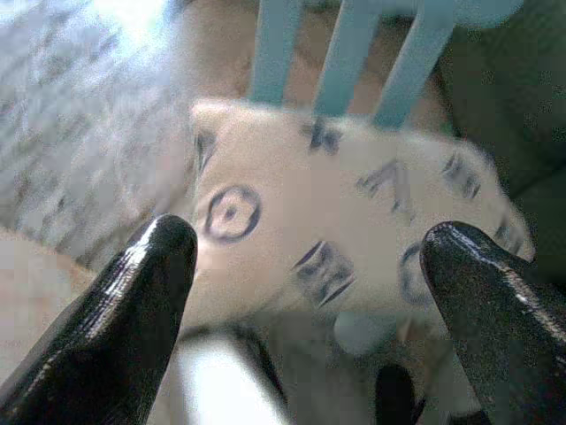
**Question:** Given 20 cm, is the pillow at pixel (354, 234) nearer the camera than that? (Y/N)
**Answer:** N.

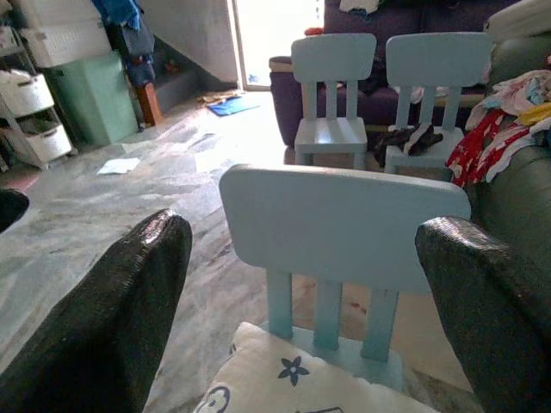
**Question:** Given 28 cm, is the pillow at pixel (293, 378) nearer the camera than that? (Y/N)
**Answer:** N.

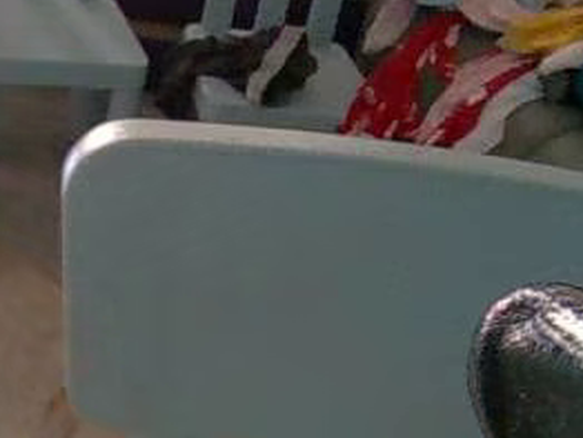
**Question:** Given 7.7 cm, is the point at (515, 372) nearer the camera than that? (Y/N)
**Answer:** N.

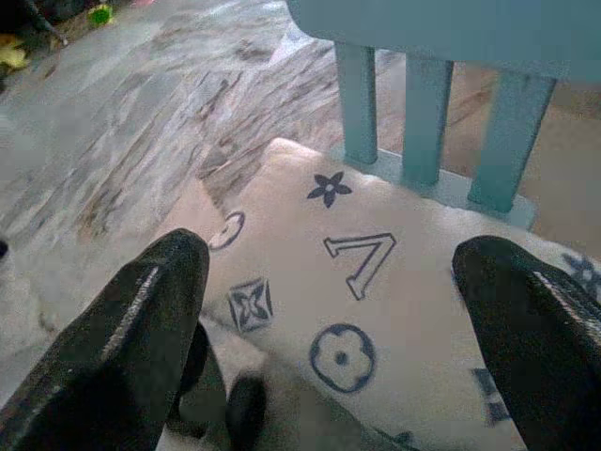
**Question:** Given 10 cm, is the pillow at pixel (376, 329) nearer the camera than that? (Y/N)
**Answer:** N.

